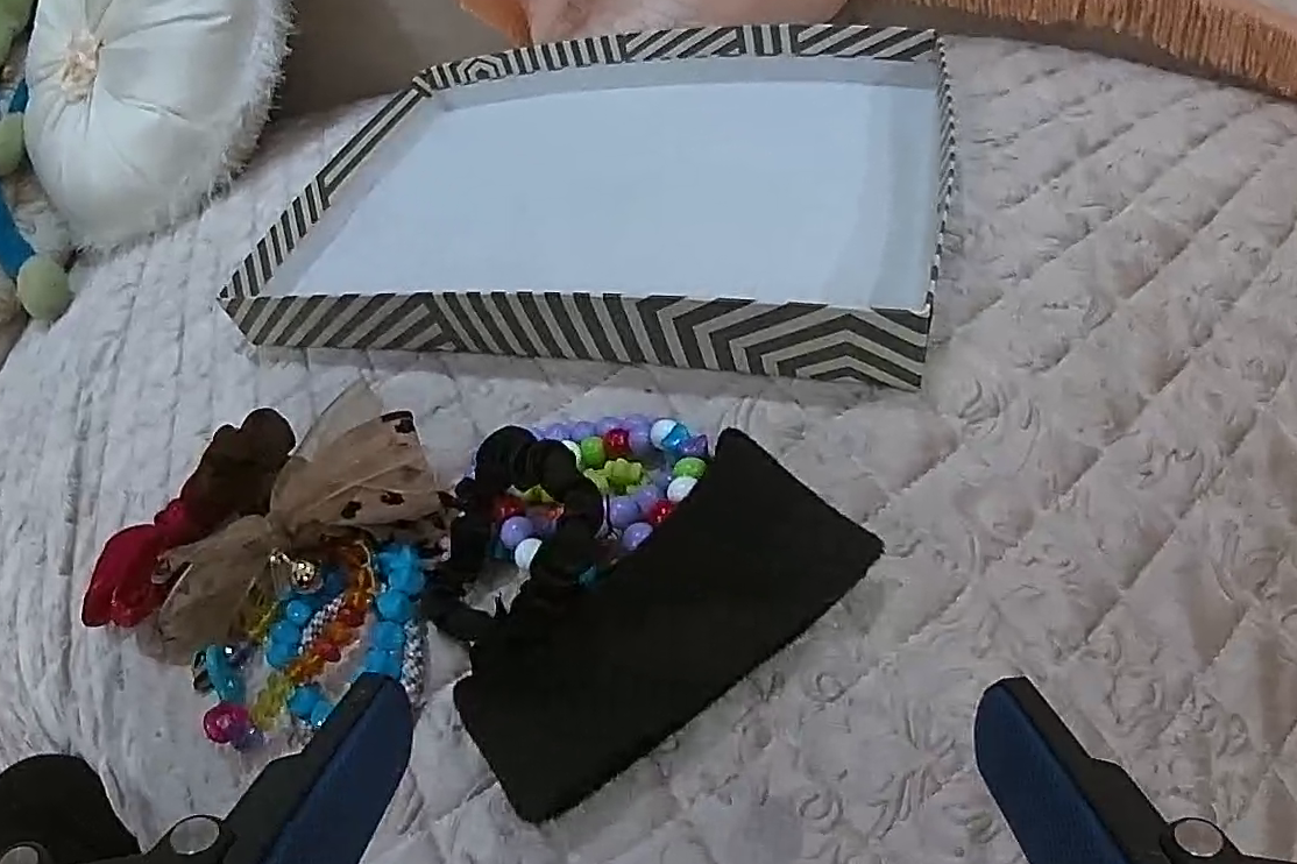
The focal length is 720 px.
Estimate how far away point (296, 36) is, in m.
0.506
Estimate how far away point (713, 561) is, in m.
0.174
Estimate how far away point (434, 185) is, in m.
0.369
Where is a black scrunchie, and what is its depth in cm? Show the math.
Position in the image: (509, 460)
Edges: (488, 643), (554, 441)
Span in pixels = √((554 − 488)² + (643 − 441)²) = 213 px
Physical span ≈ 5.7 cm
Depth = focal length × physical span / span in pixels = 720 × 5.7 / 213 = 19.3 cm
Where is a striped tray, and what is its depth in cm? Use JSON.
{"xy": [587, 318], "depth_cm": 23.7}
